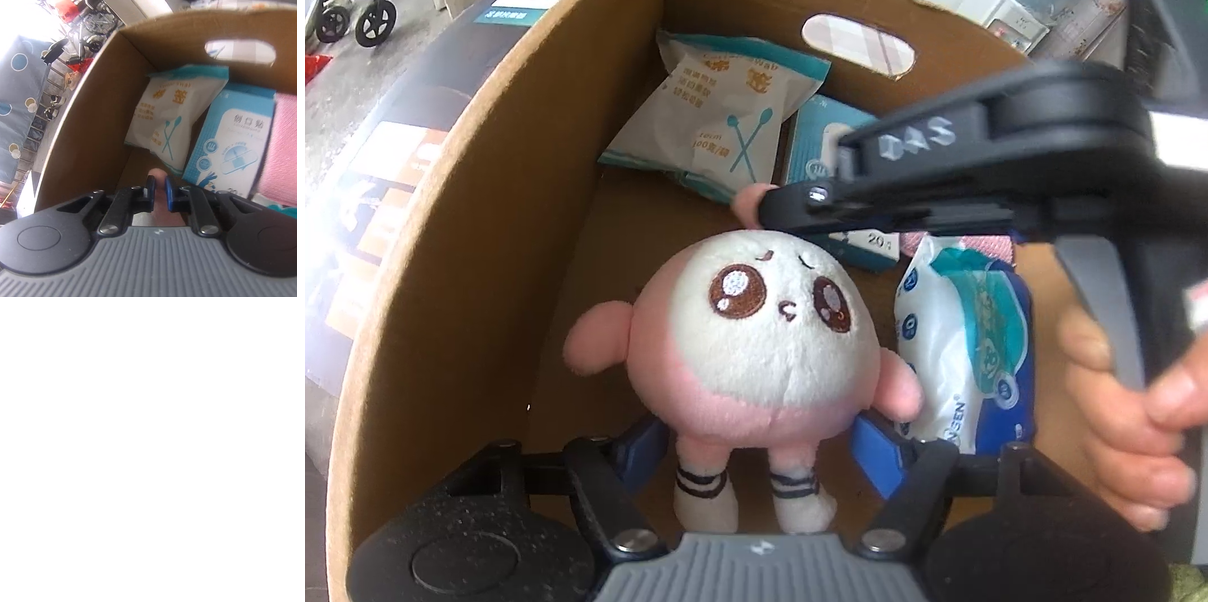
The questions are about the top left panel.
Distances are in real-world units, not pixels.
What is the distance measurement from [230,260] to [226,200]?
41mm

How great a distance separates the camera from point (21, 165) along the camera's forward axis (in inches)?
73.56

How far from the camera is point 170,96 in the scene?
0.201 metres

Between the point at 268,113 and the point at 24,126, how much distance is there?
7.560 ft

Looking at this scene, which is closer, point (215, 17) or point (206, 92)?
point (215, 17)

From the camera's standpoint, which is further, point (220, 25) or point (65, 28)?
point (65, 28)

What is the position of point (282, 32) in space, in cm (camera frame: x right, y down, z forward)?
(11.0, -9.6, 8.3)

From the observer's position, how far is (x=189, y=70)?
0.634 feet

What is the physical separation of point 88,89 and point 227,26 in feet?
0.502

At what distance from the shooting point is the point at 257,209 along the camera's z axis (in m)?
0.063

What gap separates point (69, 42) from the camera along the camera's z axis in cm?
147.4

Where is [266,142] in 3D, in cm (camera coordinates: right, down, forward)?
(11.9, -0.5, 14.2)

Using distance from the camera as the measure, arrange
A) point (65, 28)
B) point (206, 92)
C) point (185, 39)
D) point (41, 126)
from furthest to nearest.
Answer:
point (41, 126)
point (65, 28)
point (206, 92)
point (185, 39)

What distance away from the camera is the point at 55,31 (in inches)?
61.78

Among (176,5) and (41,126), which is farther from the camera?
(41,126)

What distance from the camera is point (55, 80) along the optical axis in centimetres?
181.4

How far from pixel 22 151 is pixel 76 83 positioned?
1185 mm

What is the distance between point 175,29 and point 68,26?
2008mm

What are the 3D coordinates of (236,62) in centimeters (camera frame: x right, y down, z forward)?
(9.3, -9.1, 14.8)

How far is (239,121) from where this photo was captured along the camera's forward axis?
6.42 inches

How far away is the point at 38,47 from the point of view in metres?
1.447

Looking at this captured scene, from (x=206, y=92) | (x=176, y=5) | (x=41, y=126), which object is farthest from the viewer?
(x=41, y=126)

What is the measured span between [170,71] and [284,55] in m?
0.144
